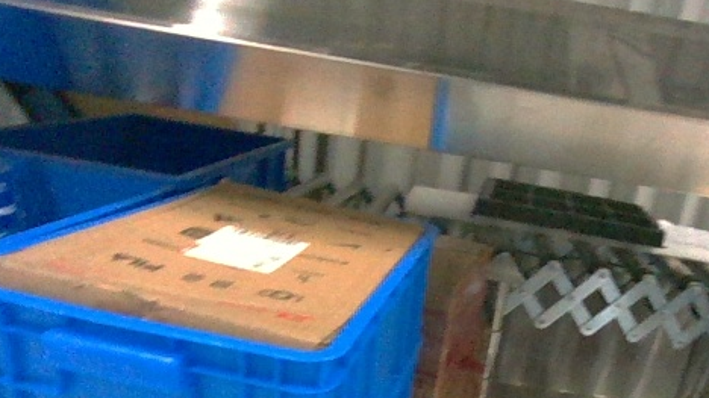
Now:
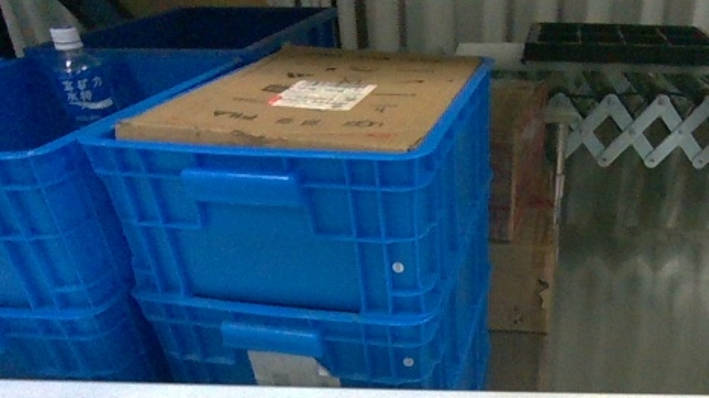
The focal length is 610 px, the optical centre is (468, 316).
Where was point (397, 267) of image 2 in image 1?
out of view
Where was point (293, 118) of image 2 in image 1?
[203, 276]
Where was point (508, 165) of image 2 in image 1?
[440, 331]
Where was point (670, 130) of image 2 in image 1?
[607, 303]
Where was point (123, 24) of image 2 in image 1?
[59, 125]
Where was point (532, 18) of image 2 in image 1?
[488, 173]
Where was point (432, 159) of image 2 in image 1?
[346, 356]
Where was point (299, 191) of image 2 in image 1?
[182, 377]
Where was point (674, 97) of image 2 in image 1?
[614, 268]
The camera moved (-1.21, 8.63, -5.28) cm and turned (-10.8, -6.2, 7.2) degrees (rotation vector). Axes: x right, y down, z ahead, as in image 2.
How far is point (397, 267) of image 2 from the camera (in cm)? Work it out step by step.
In image 1: out of view, so can't triangulate
Estimated depth ≈ 54.8 cm
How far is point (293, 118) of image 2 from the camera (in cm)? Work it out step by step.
In image 1: (203, 276)
Lens distortion: small
Without the rotation = (203, 276) rotated by (10.8, 6.2, -7.2) degrees = (263, 191)
Parallax in y = 191 − 118 = 73 px
Pixels from centre = 191 − 316 = -125 px
Depth = (focal length × move down − pixels from centre × move ahead) ÷ parallax = (610 × 8.63 − (-125) × (-5.28)) ÷ 73 = (5264.3 − 660) ÷ 73 = 4604.3 ÷ 73 = 63.1 cm
